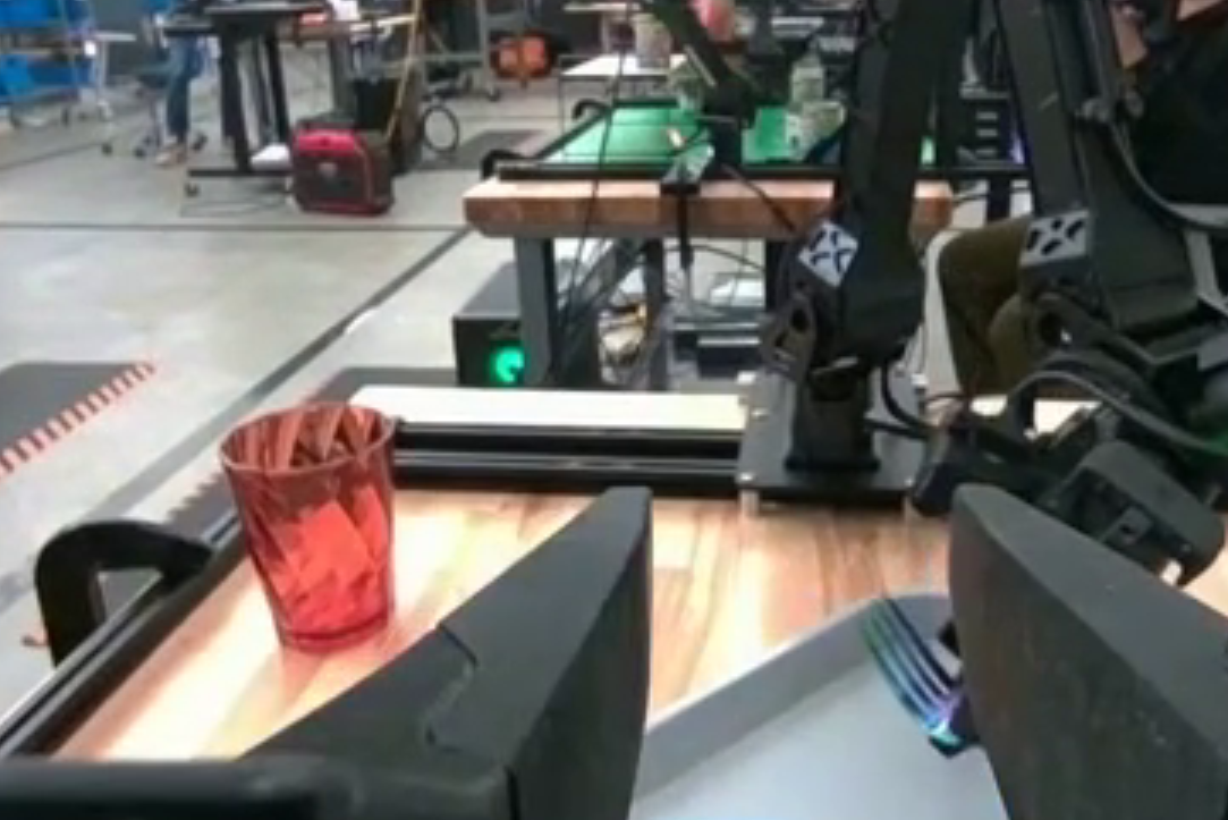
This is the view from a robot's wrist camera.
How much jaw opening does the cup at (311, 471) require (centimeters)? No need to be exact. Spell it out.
Eight centimetres
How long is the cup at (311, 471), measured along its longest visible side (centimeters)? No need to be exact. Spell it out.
Thirteen centimetres
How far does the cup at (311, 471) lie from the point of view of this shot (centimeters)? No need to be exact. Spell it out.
Fifty-seven centimetres
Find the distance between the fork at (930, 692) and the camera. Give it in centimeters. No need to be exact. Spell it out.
Fifty-two centimetres
